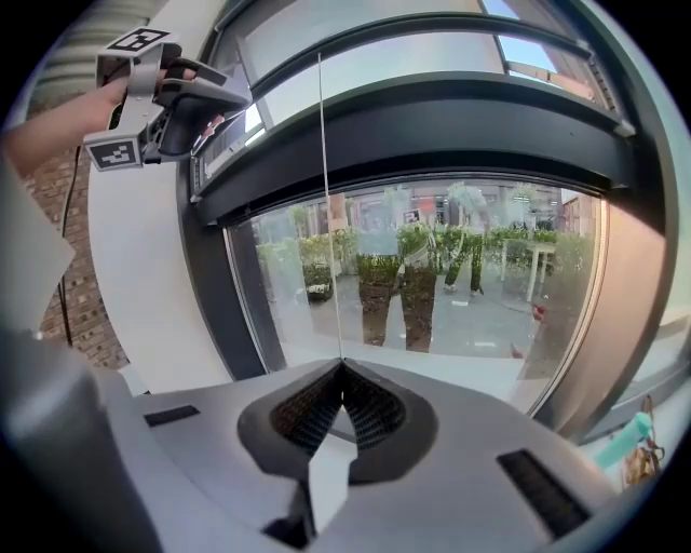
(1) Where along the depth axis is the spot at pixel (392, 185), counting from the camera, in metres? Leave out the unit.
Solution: 0.233
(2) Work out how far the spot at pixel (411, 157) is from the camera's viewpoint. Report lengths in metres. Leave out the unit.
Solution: 0.143
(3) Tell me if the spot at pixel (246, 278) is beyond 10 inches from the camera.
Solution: Yes
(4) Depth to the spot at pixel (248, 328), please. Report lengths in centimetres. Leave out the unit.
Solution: 49.6
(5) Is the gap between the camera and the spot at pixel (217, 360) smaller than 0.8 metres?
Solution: Yes
